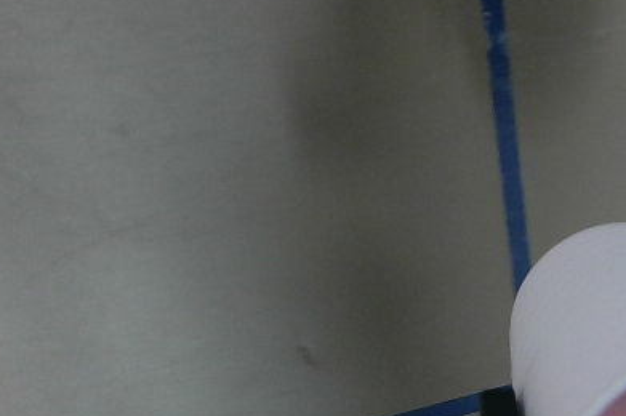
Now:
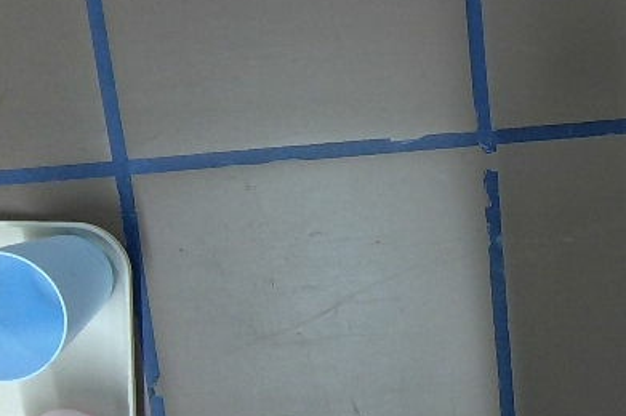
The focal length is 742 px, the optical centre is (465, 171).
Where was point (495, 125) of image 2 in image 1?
out of view
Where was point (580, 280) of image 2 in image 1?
[615, 98]
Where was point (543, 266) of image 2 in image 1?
[565, 79]
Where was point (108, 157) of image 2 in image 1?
out of view
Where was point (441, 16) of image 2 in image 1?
out of view
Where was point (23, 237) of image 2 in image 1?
out of view
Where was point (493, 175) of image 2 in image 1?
out of view
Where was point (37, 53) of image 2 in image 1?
out of view
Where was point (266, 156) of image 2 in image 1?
out of view
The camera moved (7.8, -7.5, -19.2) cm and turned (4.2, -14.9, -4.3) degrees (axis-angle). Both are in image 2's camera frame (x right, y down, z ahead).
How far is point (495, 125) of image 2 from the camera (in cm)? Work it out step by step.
Same point in image 1: out of view, so can't triangulate
Depth ≈ 48.8 cm
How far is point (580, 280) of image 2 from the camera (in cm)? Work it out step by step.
Same point in image 1: (615, 98)
Lens distortion: small
With the camera's turn undone = (615, 98) rotated by (-4.2, 14.9, 4.3) degrees = (835, 169)
Shift in x = 835 − 580 = 255 px
Pixels from centre = 835 − 465 = 370 px
Depth = (focal length × move right − pixels from centre × move ahead) / shift = (742 × 7.8 − 370 × (-19.2)) / 255 = (5787.6 − (-7104)) / 255 = 12891.6 / 255 = 50.6 cm
